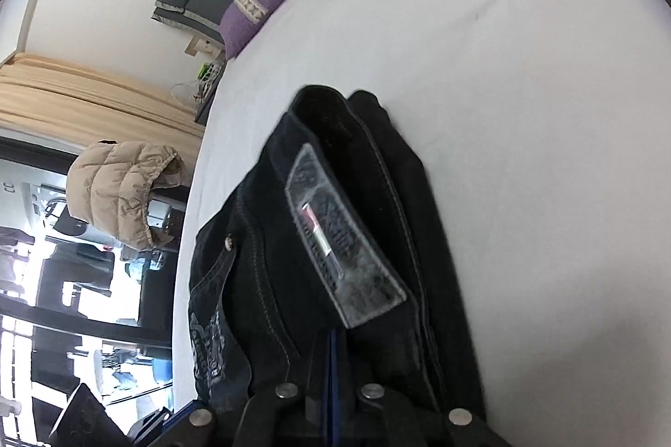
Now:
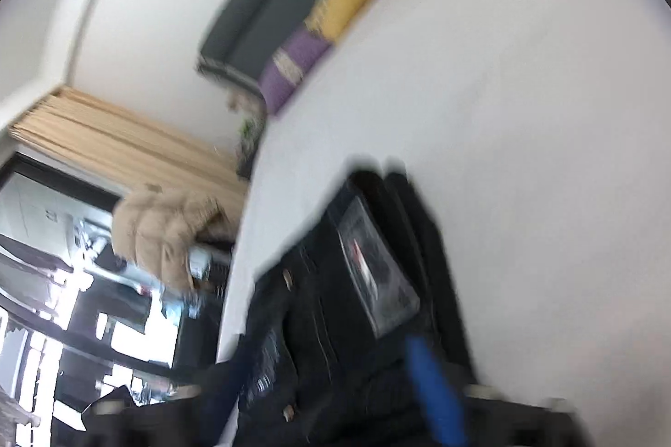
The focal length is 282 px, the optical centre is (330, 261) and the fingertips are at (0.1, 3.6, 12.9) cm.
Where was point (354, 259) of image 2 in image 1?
[306, 222]
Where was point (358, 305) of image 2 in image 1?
[317, 282]
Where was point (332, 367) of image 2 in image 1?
[293, 359]
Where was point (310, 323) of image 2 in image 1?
[257, 304]
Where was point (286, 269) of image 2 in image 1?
[228, 231]
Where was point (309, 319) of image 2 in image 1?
[256, 299]
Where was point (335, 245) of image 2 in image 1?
[281, 202]
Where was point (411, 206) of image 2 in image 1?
[386, 143]
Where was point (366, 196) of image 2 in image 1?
[320, 138]
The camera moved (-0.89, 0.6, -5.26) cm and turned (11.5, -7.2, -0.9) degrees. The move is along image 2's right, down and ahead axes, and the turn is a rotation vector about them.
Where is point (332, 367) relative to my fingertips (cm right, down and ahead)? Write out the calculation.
Same point in image 1: (293, 359)
Lens distortion: small
Corrected for the turn = (293, 359) rotated by (-11.5, 7.2, 0.9) degrees = (325, 427)
Shift in y = 427 - 367 = 60 px
Pixels from centre = 427 - 261 = 166 px
Depth = (focal length * move down - pixels from centre * move ahead) / shift = (282 * 0.6 - 166 * (-5.26)) / 60 = (169.2 - (-873.16)) / 60 = 1042.36 / 60 = 17.4 cm
Right of the camera ≈ 0.1 cm
Down from the camera ≈ 6.8 cm
From the fingertips = (right, down, depth) - fingertips = (0.1, 6.8, 17.4) - (0.1, 3.6, 12.9) = (0.0, 3.2, 4.5) cm
Between the fingers? no
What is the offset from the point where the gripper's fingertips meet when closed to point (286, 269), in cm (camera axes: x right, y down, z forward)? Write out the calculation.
Same point in image 1: (228, 231)
Lens distortion: too large to triangulate
Depth by eye ≈ 28.6 cm
Right of the camera = (x - centre x) * depth / focal length = (286 - 330) * 28.6 / 282 = -4.5 cm
Down from the camera = (y - centre y) * depth / focal length = (269 - 261) * 28.6 / 282 = 0.8 cm
From the fingertips = (right, down, depth) - fingertips = (-4.5, 0.8, 28.6) - (0.1, 3.6, 12.9) = (-4.6, -2.8, 15.7) cm
Between the fingers? no
